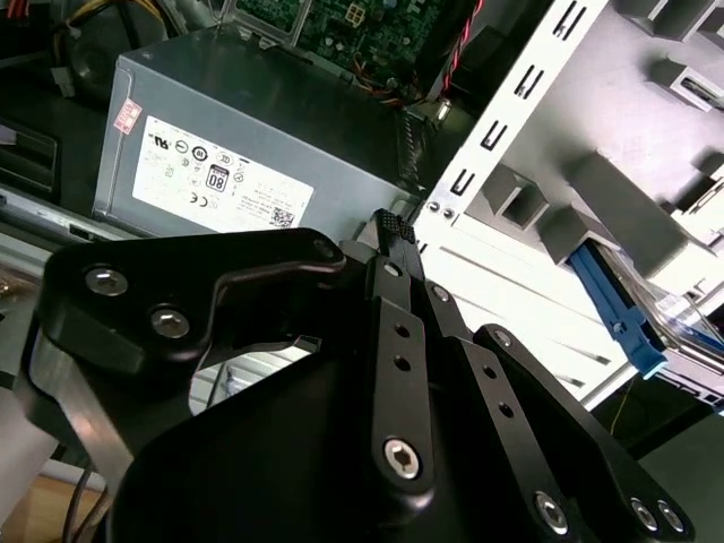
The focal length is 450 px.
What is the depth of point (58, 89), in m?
0.321
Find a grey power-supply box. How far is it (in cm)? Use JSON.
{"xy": [232, 136], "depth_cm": 19.4}
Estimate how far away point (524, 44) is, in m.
0.160
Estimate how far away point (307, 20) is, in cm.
28.6
